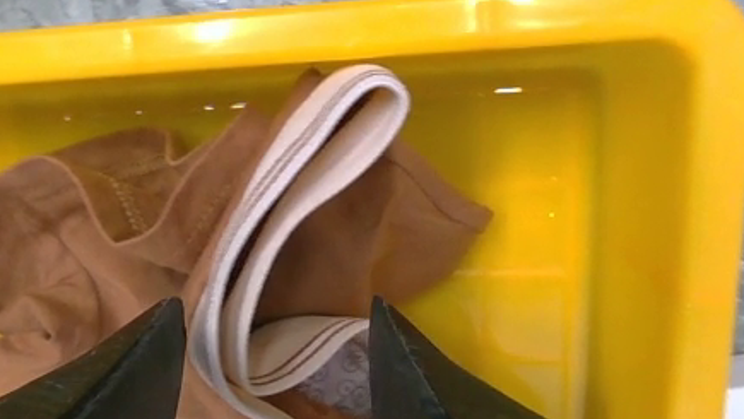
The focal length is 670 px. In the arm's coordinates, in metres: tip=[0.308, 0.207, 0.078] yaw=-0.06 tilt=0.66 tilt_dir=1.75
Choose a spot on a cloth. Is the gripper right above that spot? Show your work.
Cloth: at (16, 233)
Spot straight below the gripper: (290, 291)
Offset right in the image ≈ -0.086 m
Offset up in the image ≈ 0.008 m
Image right, in the arm's axes = (cos(yaw), sin(yaw)) = (cos(-0.06), sin(-0.06)) = (0.998, -0.060)
Image up, in the arm's axes = (-sin(yaw), cos(yaw)) = (0.060, 0.998)
Move = offset right × image right + offset up × image up = -0.086 × (0.998, -0.060) + 0.008 × (0.060, 0.998) = (-0.085, 0.013) m
Goal = tip + move = (0.308, 0.207) + (-0.085, 0.013) = (0.223, 0.220) m
Distance to move = √((-0.085)² + 0.013²) = 0.086 m
Lined up (within 0.02 m)? 0.086 ≥ 0.02, so no
